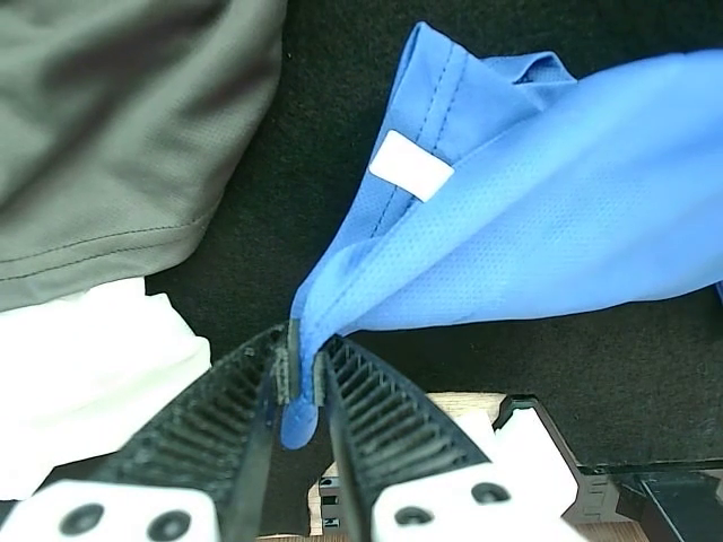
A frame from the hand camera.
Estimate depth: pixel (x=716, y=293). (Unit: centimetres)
24 cm
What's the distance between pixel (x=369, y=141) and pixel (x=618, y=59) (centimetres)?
10 cm
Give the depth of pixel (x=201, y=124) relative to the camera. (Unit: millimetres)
197 mm
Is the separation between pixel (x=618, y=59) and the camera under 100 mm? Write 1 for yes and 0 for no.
0
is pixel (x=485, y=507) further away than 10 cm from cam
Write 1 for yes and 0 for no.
0
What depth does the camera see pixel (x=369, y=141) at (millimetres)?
219 mm
